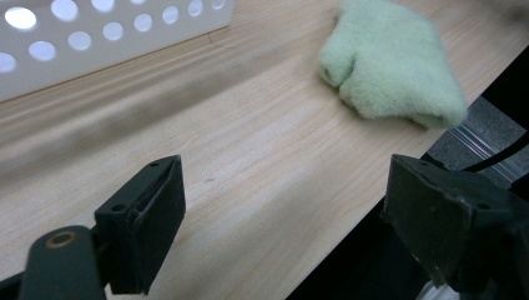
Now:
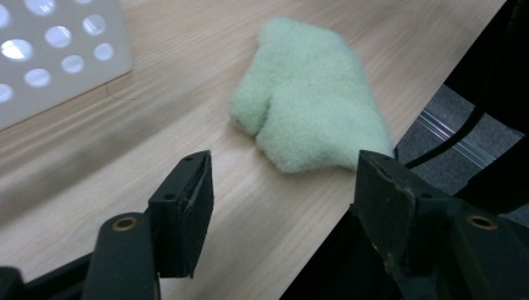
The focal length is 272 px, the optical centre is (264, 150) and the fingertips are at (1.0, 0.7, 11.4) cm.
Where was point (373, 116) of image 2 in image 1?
[449, 78]
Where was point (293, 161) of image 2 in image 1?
[379, 105]
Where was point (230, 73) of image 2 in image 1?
[311, 37]
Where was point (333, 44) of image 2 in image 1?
[411, 15]
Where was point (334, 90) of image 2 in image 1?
[415, 51]
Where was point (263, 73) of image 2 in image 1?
[350, 33]
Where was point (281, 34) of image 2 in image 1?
[362, 4]
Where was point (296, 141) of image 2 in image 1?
[383, 87]
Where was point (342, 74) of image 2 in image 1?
[422, 38]
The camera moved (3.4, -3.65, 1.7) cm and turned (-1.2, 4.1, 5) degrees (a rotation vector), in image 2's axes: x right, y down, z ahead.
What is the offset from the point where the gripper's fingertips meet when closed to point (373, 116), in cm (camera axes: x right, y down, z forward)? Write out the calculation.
In image 1: (449, 78)
Lens distortion: small
With the camera's turn undone = (449, 78) rotated by (1.2, -4.1, -5) degrees = (416, 61)
Shift in y = 61 − 116 = -55 px
Pixels from centre = 61 − 150 = -89 px
Depth = (focal length × move down − pixels from centre × move ahead) ÷ shift = (272 × (-3.65) − (-89) × 1.7) ÷ (-55) = (-992.8 − (-151.3)) ÷ (-55) = -841.5 ÷ (-55) = 15.3 cm
Right of the camera = (x − centre x) × depth ÷ focal length = (373 − 264) × 15.3 ÷ 272 = 6.1 cm
Down from the camera = (y − centre y) × depth ÷ focal length = (116 − 150) × 15.3 ÷ 272 = -1.9 cm
Offset = (right, down, depth) − fingertips = (6.1, -1.9, 15.3) − (1.0, 0.7, 11.4) = (5.1, -2.6, 3.9) cm
Would closing now pinch that exact spot? no
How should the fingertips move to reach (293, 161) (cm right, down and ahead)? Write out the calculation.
In image 1: (379, 105)
Lens distortion: small
With the camera's turn undone = (379, 105) rotated by (1.2, -4.1, -5) degrees = (353, 92)
Shift in y = 92 − 161 = -69 px
Pixels from centre = 92 − 150 = -58 px
Depth = (focal length × move down − pixels from centre × move ahead) ÷ shift = (272 × (-3.65) − (-58) × 1.7) ÷ (-69) = (-992.8 − (-98.6)) ÷ (-69) = -894.2 ÷ (-69) = 13.0 cm
Right of the camera = (x − centre x) × depth ÷ focal length = (293 − 264) × 13.0 ÷ 272 = 1.4 cm
Down from the camera = (y − centre y) × depth ÷ focal length = (161 − 150) × 13.0 ÷ 272 = 0.5 cm
Offset = (right, down, depth) − fingertips = (1.4, 0.5, 13.0) − (1.0, 0.7, 11.4) = (0.4, -0.2, 1.6) cm
Would closing now pinch that exact spot? no
